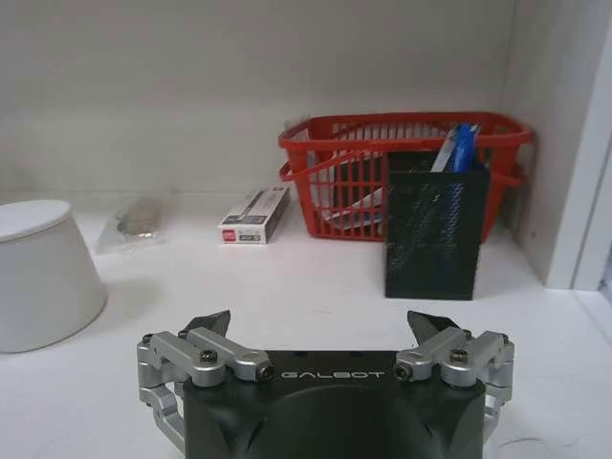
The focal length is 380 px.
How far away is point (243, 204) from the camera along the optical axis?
1.615 feet

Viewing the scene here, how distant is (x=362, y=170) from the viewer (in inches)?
14.43

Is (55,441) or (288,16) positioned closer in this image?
(55,441)

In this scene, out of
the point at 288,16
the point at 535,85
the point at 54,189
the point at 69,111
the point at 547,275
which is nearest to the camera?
the point at 547,275

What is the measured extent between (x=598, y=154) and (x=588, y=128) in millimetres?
21

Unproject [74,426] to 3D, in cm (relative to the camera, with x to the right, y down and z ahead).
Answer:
(-13.6, 11.6, 22.2)

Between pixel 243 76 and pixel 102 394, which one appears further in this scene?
pixel 243 76

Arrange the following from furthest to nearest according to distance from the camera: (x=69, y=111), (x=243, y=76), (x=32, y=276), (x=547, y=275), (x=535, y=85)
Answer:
(x=69, y=111) > (x=243, y=76) > (x=535, y=85) > (x=547, y=275) > (x=32, y=276)

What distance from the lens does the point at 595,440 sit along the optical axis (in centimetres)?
19.2

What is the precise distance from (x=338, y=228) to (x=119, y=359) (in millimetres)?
247

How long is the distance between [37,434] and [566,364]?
32.8 cm

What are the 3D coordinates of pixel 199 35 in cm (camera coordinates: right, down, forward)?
(-14.3, -27.8, 52.3)

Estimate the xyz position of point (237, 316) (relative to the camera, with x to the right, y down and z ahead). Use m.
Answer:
(-0.052, 0.070, 0.309)

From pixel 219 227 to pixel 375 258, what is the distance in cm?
18.0

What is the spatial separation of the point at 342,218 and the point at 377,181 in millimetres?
57

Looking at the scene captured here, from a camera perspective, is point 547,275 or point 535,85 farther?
point 535,85

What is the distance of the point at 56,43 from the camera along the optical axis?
0.578 metres

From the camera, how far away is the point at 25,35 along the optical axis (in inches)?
23.07

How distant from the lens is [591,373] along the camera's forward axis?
231 mm

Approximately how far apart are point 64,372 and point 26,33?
58.6 centimetres

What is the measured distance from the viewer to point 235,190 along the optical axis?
2.010 ft

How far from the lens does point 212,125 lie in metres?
0.575

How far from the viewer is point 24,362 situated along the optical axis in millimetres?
275
